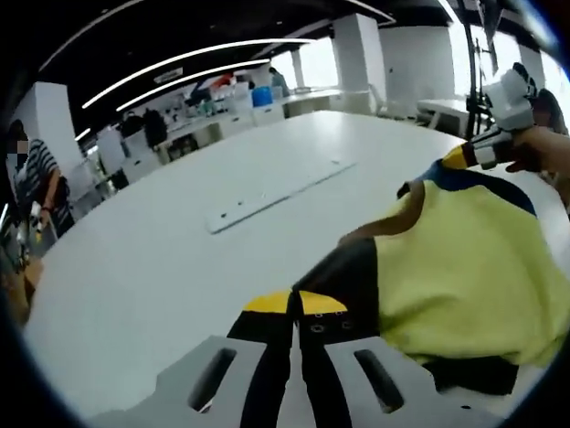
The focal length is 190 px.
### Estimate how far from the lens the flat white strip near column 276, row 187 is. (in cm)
32 cm.

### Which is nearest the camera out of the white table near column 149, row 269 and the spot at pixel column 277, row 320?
The spot at pixel column 277, row 320.

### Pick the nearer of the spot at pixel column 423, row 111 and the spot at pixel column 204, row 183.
The spot at pixel column 204, row 183.

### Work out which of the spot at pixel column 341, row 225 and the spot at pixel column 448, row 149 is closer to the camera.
The spot at pixel column 341, row 225.

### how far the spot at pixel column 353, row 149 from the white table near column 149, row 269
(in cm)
46 cm.

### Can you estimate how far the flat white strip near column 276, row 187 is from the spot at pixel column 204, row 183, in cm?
19 cm.

